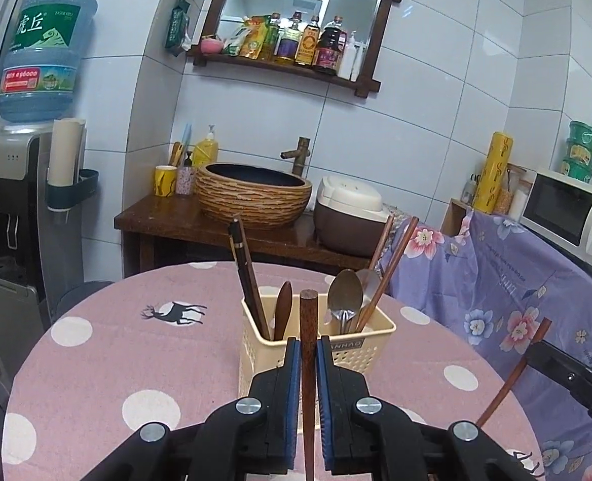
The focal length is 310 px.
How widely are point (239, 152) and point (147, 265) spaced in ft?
1.93

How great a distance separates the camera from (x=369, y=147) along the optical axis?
1248 mm

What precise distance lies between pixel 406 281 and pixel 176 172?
883mm

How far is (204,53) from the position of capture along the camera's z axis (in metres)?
0.99

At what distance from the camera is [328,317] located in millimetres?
335

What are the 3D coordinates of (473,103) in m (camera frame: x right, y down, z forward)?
(0.811, -0.659, 1.181)

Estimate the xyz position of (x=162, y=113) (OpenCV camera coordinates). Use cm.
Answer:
(-49.2, -47.6, 100.5)

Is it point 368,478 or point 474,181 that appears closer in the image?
point 368,478

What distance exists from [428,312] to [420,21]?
1214 millimetres

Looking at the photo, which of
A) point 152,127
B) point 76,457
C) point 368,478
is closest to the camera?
point 76,457

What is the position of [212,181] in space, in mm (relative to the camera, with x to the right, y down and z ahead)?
(-241, -171, 864)

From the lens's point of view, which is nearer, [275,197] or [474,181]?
[275,197]

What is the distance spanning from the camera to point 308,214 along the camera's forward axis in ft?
3.89

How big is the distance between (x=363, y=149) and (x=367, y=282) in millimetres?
1043

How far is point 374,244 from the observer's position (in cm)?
88.3

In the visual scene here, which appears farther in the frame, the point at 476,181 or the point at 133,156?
the point at 476,181

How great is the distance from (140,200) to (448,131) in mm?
1300

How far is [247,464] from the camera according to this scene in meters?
0.06

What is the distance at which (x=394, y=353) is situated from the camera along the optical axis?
0.49 meters

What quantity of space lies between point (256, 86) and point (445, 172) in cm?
91.0

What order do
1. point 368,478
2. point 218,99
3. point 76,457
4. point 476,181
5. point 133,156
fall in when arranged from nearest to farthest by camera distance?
point 76,457 → point 368,478 → point 133,156 → point 218,99 → point 476,181

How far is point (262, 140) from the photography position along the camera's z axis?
1.21 meters

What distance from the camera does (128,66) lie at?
2.331 ft
